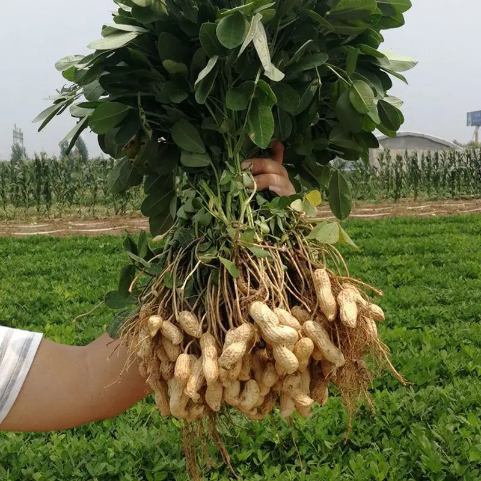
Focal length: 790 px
Operator: From where this photo was taken, how far away is the peanut pod at pixel (324,293), in metres?
Robot: About 0.626 m.
Operator: I want to know how far the green leaf at pixel (266,54) is from the peanut pod at pixel (324,293). [metres]
Robot: About 0.194 m.
Operator: What is the depth value of the cluster of peanut pods, in metres?
Robot: About 0.622 m.
Operator: Compute the depth of the green leaf at pixel (266,54) in camera coordinates. [metres]
Robot: About 0.621 m.
Operator: Guess how far the spot at pixel (121,30) is from the lens. [metres]
Robot: About 0.668 m.
Operator: I want to know how far the spot at pixel (214,299) is from the camera. [metres]
Robot: About 0.644 m.
Operator: please estimate depth for the spot at pixel (144,60)
[metres]
Robot: About 0.668 m.
